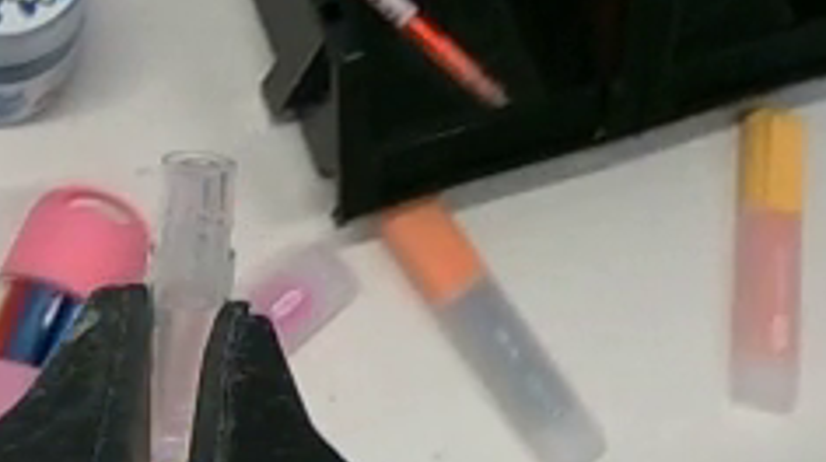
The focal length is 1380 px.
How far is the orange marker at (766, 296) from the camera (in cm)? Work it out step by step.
Actual size ≈ 11.3 cm
Edges: (762, 407), (774, 113)
Size in pixels = sqrt((774 - 762)^2 + (407 - 113)^2) = 294 px
Depth = focal length * actual size / size in pixels = 1380 * 11.3 / 294 = 53.0 cm
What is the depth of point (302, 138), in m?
0.502
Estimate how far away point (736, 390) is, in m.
0.504
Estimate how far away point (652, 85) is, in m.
0.488
